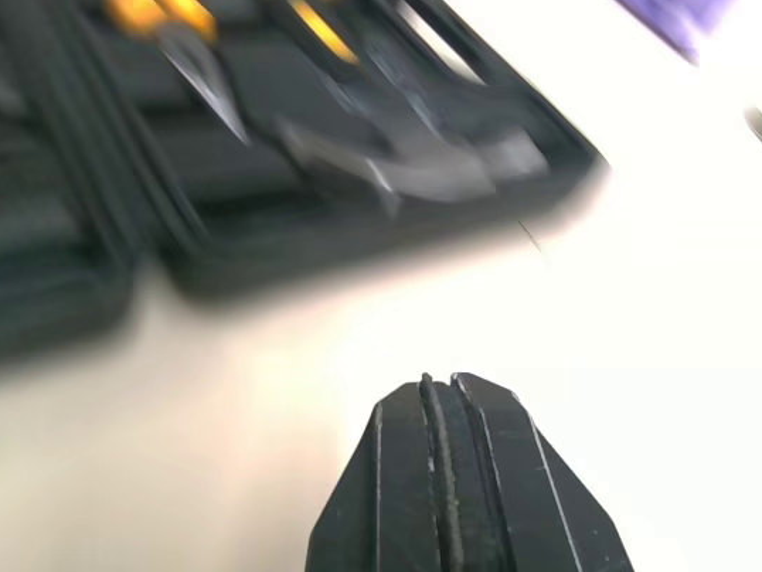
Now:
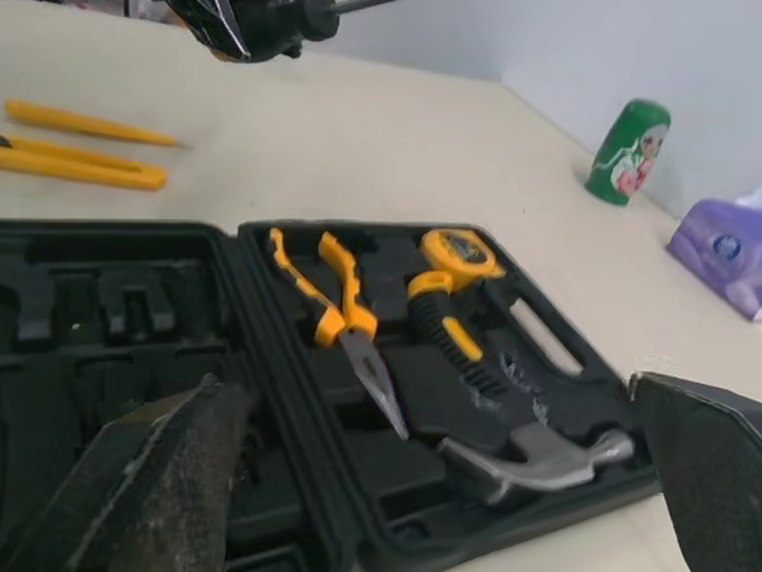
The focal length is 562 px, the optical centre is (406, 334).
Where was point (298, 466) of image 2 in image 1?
[75, 163]
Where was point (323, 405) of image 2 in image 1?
[117, 94]
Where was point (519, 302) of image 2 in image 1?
[410, 8]
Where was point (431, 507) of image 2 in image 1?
[274, 217]
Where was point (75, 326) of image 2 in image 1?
out of view
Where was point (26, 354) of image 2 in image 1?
out of view
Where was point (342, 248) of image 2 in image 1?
out of view
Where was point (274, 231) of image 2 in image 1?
out of view
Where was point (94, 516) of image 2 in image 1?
on the gripper
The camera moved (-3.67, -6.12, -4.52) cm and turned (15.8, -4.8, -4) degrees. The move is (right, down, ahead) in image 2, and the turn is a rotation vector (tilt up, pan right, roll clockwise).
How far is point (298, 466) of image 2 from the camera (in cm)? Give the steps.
Match in image 1: (75, 163)
Lens distortion: small
With the camera's turn undone = (75, 163) rotated by (-15.8, 4.8, 4) degrees = (155, 308)
Parallax in y = 308 - 466 = -158 px
Pixels from centre = 308 - 334 = -26 px
Depth = (focal length · move down - pixels from centre · move ahead) / parallax = (562 · (-6.12) - (-26) · (-4.52)) / (-158) = (-3439.44 - 117.52) / (-158) = -3556.96 / (-158) = 22.5 cm
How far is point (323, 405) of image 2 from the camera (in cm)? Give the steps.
Match in image 1: (117, 94)
Lens distortion: small
With the camera's turn undone = (117, 94) rotated by (-15.8, 4.8, 4) degrees = (203, 251)
Parallax in y = 251 - 405 = -154 px
Pixels from centre = 251 - 334 = -83 px
Depth = (focal length · move down - pixels from centre · move ahead) / parallax = (562 · (-6.12) - (-83) · (-4.52)) / (-154) = (-3439.44 - 375.16) / (-154) = -3814.6 / (-154) = 24.8 cm
